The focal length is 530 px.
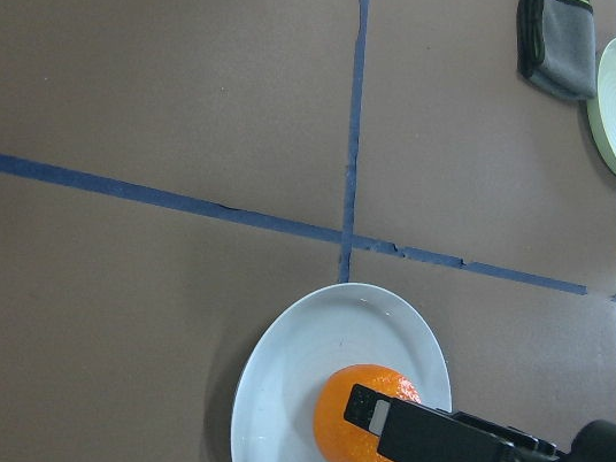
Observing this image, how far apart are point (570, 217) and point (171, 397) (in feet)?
1.514

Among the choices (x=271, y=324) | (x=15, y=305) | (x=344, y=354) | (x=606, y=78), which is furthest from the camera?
(x=606, y=78)

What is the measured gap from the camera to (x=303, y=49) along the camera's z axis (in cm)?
41.0

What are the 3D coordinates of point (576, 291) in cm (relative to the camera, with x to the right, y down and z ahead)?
(29.0, 6.5, 56.5)

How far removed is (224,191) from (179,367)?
117 mm

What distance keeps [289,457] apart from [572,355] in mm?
348

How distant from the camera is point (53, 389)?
0.964 ft

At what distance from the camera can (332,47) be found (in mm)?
426

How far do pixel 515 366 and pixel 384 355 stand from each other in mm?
166

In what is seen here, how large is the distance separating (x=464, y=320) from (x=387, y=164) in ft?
0.508

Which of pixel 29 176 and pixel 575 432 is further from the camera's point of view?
pixel 575 432

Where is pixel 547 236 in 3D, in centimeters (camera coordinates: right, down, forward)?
(25.0, 0.5, 54.9)

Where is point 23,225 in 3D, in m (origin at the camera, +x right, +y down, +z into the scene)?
(-0.154, -0.003, 0.296)

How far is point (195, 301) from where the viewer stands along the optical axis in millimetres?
342

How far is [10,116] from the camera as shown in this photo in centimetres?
30.0

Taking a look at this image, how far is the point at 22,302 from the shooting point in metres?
0.292

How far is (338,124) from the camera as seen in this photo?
1.377 feet

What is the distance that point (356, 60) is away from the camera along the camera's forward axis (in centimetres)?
43.8

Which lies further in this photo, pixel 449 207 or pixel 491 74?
pixel 491 74

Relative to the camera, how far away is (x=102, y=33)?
1.090ft

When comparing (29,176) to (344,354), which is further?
(344,354)

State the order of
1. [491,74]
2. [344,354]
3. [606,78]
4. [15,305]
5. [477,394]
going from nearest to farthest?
[15,305] < [344,354] < [477,394] < [491,74] < [606,78]

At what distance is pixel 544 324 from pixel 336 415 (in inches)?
11.24
